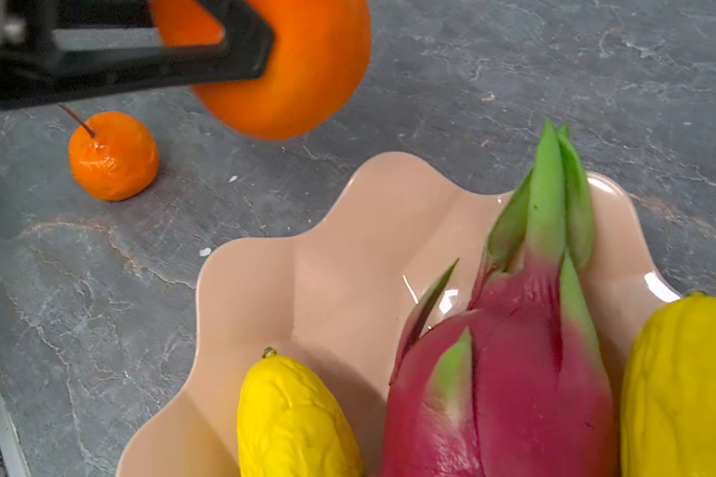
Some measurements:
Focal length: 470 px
Dragging the dragon fruit at [499, 470] to the left in the image: away from the centre or toward the centre?
Answer:
toward the centre
Were both items moved onto the same ray from the camera without changing their distances, which would be the occluder, the orange at [116, 161] or the dragon fruit at [499, 470]?
Answer:
the dragon fruit
A tool is carried from the orange at [116, 161] straight over to the dragon fruit at [499, 470]. Does it head right or left in the picture?
Answer:
right
Would the orange at [116, 161] need a longer hook than the dragon fruit at [499, 470] to pull it in to the camera?
Answer:
yes
